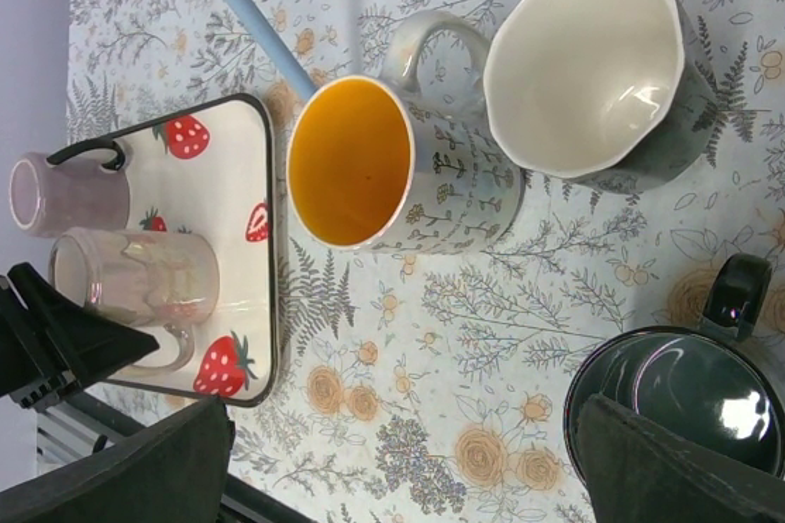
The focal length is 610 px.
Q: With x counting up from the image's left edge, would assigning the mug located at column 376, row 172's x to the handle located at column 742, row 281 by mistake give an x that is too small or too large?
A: Too small.
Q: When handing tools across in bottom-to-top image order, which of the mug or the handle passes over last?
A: The mug.
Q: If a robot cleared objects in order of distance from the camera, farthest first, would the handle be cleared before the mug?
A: No.
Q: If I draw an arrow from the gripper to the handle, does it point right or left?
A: Right.
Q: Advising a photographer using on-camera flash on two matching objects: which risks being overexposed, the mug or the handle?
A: The handle.
